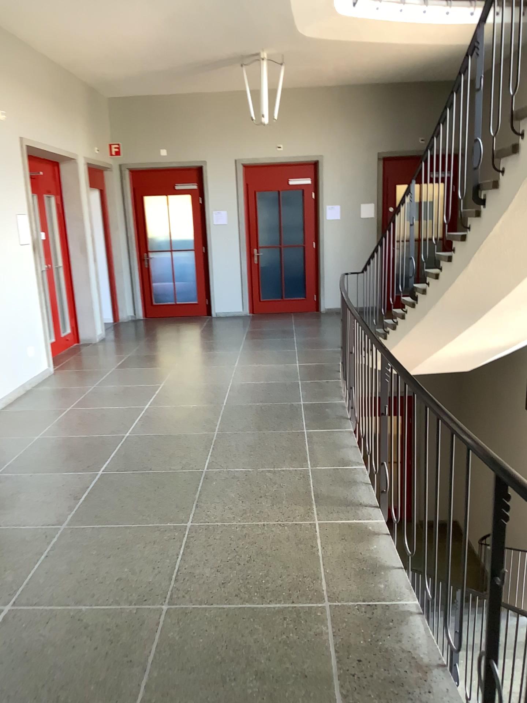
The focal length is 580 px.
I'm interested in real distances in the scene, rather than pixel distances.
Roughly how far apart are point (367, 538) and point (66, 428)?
268 centimetres

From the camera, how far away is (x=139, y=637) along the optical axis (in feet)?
7.57

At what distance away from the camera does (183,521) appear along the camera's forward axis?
3174mm

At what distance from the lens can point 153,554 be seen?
113 inches

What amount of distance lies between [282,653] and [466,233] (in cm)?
281

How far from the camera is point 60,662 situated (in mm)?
2191

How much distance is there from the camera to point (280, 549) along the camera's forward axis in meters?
2.90

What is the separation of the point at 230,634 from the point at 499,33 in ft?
10.7

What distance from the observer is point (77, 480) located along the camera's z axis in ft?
12.2

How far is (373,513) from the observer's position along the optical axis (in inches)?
127

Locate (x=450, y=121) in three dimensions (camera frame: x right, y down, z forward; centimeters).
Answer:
(133, -157, 412)

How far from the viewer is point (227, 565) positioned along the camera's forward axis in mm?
2766

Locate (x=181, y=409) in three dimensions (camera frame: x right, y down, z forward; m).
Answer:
(-0.69, 0.56, 4.98)

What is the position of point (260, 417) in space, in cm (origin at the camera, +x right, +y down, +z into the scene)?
(-1, 60, 473)

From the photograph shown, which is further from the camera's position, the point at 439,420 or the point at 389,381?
the point at 389,381

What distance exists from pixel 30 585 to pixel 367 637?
1.52 metres

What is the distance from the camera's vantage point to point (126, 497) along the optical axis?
347 centimetres

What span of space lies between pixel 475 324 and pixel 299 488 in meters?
2.25

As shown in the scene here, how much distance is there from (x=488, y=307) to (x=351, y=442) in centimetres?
150
